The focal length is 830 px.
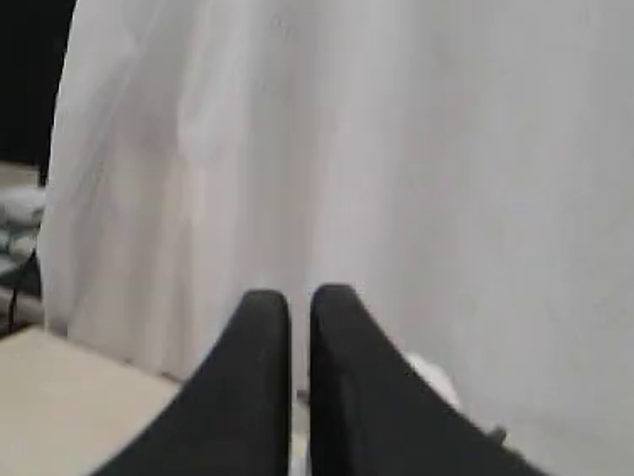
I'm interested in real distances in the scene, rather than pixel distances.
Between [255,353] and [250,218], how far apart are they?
872 millimetres

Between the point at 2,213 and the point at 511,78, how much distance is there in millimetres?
962

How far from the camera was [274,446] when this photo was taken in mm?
78

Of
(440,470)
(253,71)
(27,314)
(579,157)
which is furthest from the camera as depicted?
(27,314)

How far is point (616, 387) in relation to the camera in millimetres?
825

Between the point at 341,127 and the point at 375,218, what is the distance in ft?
0.34

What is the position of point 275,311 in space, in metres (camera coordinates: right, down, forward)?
(-0.005, 0.009, 0.108)

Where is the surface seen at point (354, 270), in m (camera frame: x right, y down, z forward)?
(0.041, 0.035, 0.918)

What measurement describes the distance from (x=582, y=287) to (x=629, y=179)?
11.3cm

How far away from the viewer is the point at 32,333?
1135 millimetres

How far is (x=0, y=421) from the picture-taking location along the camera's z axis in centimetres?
92.4

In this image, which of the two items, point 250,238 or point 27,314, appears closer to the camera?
point 250,238

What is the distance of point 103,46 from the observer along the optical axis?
96.4 cm

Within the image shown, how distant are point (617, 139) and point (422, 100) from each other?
0.613ft

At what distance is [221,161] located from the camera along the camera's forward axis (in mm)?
950

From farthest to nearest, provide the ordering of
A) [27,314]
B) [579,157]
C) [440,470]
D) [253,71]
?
1. [27,314]
2. [253,71]
3. [579,157]
4. [440,470]

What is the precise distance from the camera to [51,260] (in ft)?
3.61

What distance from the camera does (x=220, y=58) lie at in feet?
2.97

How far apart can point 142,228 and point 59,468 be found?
28.9 centimetres

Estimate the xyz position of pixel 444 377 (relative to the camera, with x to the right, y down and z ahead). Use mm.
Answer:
(116, 126, 791)

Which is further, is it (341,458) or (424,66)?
(424,66)

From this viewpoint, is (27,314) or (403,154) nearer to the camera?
(403,154)

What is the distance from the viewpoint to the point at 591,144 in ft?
2.57
